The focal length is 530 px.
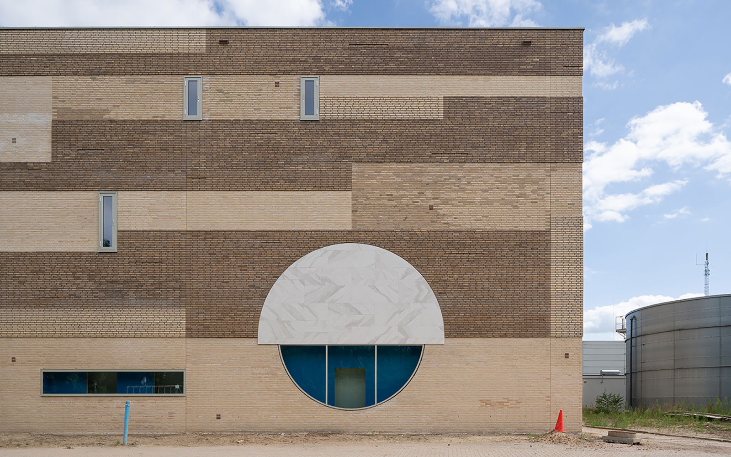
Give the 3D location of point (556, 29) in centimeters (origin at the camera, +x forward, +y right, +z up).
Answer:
(1769, 633, 657)

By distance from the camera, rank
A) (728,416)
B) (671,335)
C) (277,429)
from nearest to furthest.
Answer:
(277,429) → (728,416) → (671,335)

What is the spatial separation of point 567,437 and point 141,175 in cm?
1549

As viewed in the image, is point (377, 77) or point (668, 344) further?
point (668, 344)

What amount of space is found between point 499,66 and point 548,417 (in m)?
11.3

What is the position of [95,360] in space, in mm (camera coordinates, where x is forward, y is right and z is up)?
(16828, -8516, -4153)

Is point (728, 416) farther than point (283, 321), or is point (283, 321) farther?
point (728, 416)

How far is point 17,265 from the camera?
1720 centimetres

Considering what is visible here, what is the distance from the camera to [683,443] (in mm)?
15820

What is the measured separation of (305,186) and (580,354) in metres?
10.3

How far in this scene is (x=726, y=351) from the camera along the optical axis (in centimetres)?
2262

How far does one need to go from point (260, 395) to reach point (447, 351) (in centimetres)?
599

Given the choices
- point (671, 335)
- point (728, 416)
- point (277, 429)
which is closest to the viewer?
point (277, 429)

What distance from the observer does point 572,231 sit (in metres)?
17.2

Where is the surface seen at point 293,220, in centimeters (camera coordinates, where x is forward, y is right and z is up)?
(1712, -229, 24)

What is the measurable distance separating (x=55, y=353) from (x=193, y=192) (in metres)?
6.63

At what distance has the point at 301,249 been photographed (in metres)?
17.1

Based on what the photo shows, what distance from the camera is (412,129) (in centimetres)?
1742

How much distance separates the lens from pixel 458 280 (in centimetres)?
1705

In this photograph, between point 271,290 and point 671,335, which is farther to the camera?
point 671,335

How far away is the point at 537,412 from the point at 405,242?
6.69 m

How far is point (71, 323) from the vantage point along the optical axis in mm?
16922

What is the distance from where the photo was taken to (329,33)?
58.0 ft
